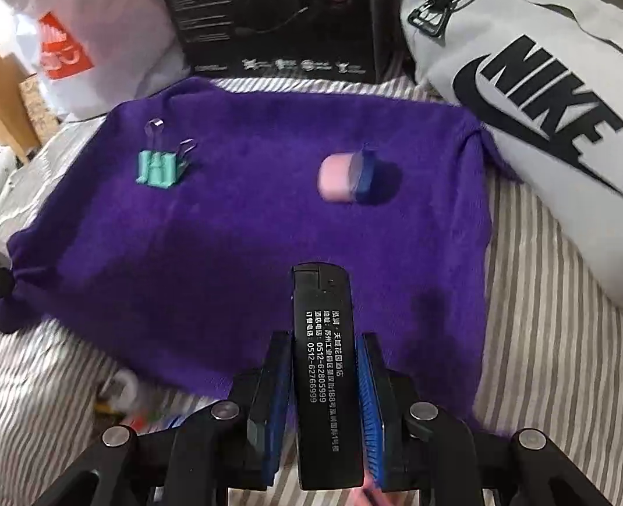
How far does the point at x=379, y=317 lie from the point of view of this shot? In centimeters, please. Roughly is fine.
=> 19 centimeters.
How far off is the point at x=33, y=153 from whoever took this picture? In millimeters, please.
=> 545 millimeters.
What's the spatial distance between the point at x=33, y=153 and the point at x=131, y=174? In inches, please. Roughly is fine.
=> 20 inches.
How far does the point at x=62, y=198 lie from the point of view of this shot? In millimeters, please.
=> 261 millimeters.
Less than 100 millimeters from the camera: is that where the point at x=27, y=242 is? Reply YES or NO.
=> NO.
